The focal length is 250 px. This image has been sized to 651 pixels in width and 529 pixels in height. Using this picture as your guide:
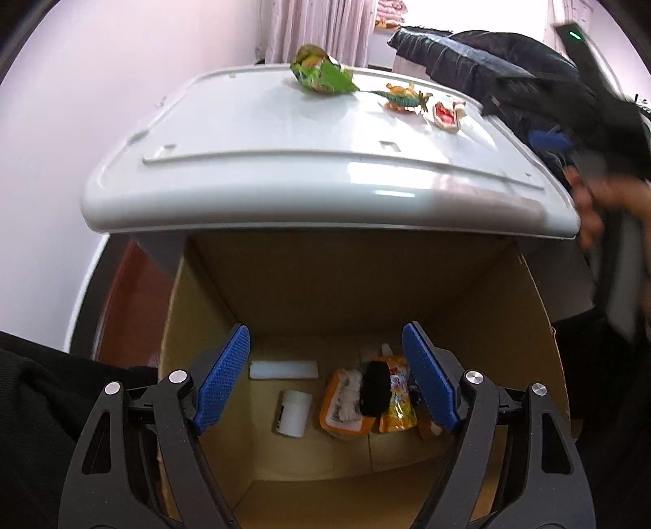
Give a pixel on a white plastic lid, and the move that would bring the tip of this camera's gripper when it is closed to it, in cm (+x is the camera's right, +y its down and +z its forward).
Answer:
[317, 162], offset (-0.9, -11.8, 6.2)

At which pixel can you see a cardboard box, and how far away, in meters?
[507, 326], 0.249 meters

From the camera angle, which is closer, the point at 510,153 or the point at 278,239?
the point at 278,239

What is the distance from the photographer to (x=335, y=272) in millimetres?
262

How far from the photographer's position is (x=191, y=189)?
0.157 meters

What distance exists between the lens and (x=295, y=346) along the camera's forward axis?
443mm

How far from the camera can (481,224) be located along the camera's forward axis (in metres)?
0.189

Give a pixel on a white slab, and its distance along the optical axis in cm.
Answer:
[283,369], 41.3 cm

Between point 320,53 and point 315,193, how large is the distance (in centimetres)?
30.0

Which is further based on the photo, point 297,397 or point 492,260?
point 297,397

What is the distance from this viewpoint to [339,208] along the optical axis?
171mm

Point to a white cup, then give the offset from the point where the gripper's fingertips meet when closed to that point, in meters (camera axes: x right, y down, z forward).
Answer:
(293, 413), offset (-0.056, 0.201, 0.217)

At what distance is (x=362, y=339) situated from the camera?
462 mm

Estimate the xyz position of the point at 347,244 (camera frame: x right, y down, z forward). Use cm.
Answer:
(1.7, -1.9, 22.3)

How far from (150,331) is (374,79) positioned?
2.330ft

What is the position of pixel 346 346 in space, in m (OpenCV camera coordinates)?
(0.034, 0.153, 0.452)

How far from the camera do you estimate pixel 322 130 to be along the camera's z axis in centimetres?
22.9

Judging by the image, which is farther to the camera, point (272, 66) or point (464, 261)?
point (272, 66)

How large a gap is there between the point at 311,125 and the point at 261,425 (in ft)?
1.491

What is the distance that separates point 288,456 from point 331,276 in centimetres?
33.0

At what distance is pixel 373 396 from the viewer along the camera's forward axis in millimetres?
355
